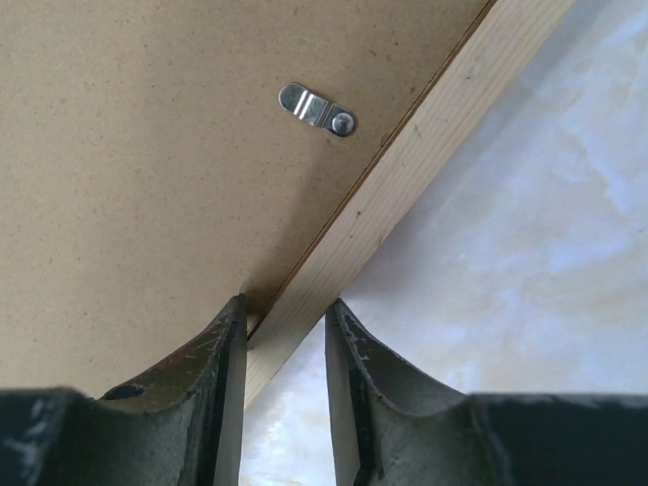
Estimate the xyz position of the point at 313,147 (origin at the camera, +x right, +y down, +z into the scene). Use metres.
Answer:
(-0.003, -0.029, 0.135)

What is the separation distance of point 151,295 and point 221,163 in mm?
58

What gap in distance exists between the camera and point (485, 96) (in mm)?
114

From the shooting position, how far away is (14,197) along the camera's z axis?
0.485ft

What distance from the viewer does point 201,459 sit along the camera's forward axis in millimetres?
61

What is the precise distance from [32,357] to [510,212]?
19.1 centimetres

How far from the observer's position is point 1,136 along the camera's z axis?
0.14 metres

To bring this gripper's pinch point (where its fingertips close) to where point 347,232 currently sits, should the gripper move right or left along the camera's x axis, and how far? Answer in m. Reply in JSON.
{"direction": "right", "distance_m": 0.019}

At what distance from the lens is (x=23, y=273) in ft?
0.52

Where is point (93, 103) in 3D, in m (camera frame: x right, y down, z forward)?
(-0.073, -0.044, 0.134)

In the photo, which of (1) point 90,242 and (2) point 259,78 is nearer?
(2) point 259,78

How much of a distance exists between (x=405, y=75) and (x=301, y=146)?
0.04 meters

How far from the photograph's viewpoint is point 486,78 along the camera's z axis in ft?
0.37

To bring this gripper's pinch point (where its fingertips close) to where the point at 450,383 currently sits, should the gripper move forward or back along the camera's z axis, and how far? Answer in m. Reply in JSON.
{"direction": "forward", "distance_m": 0.020}

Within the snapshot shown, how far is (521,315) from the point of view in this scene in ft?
0.51

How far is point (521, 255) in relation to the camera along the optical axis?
0.15 meters

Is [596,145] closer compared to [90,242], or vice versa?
[596,145]

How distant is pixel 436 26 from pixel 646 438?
0.376 ft

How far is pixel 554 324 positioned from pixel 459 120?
0.08 meters

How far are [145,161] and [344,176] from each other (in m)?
0.07

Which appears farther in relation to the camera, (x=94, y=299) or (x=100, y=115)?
(x=94, y=299)

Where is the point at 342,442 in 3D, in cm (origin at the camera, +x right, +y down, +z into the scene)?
(0.4, 4.1, 9.0)

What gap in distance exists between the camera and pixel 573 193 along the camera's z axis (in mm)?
138

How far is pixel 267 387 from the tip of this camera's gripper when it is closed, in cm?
4.8

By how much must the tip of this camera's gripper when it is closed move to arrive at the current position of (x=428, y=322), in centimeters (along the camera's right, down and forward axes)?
(4.9, 0.7, 1.1)
